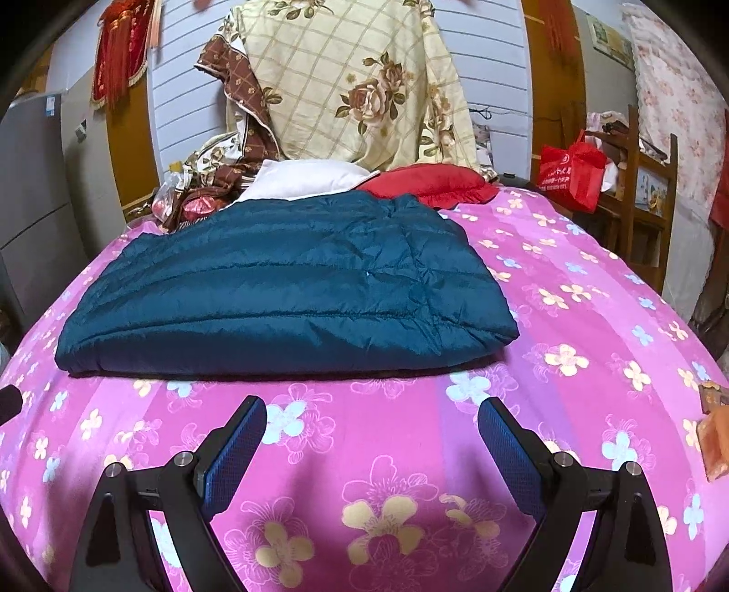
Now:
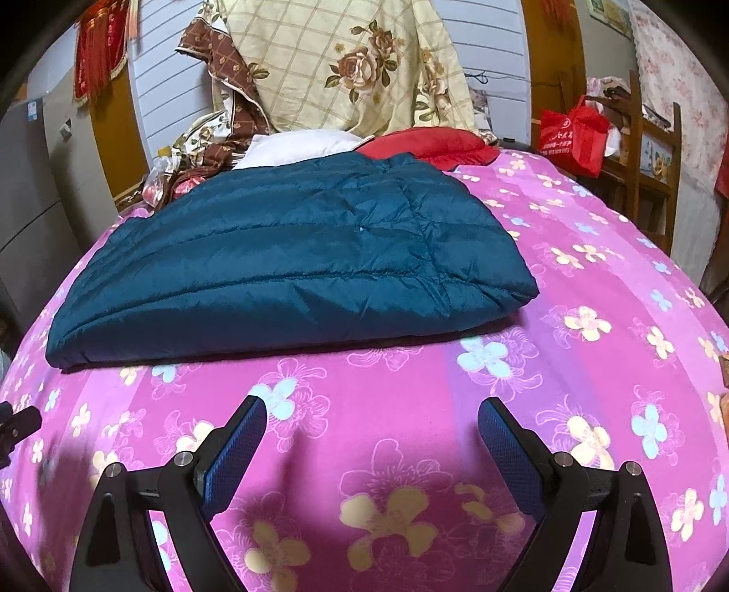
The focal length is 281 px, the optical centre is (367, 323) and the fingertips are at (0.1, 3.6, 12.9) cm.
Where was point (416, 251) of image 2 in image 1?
[415, 295]
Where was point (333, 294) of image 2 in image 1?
[342, 331]
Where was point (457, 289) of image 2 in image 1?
[448, 331]
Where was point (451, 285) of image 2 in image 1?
[443, 327]
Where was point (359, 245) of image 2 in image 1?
[365, 288]
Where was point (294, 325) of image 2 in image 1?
[307, 355]
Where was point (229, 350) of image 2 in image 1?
[245, 372]
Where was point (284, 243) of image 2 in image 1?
[300, 282]
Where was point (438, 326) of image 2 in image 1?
[430, 362]
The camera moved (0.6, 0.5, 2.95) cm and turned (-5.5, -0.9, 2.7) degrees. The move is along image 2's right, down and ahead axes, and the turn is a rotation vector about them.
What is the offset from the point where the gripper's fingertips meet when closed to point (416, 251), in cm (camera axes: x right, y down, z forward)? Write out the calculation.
Same point in image 1: (415, 295)
Lens distortion: too large to triangulate
Estimated depth ≈ 18.0 cm
Right of the camera ≈ 3.3 cm
Down from the camera ≈ -4.8 cm
Offset = (right, down, depth) - fingertips = (3.3, -4.8, 18.0) - (0.1, 3.6, 12.9) = (3.2, -8.4, 5.1) cm
Between the fingers? no
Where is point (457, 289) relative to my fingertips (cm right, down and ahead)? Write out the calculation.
Same point in image 1: (448, 331)
Lens distortion: too large to triangulate
Estimated depth ≈ 17.0 cm
Right of the camera ≈ 5.7 cm
Down from the camera ≈ -2.1 cm
Offset = (right, down, depth) - fingertips = (5.7, -2.1, 17.0) - (0.1, 3.6, 12.9) = (5.6, -5.7, 4.1) cm
Between the fingers? no
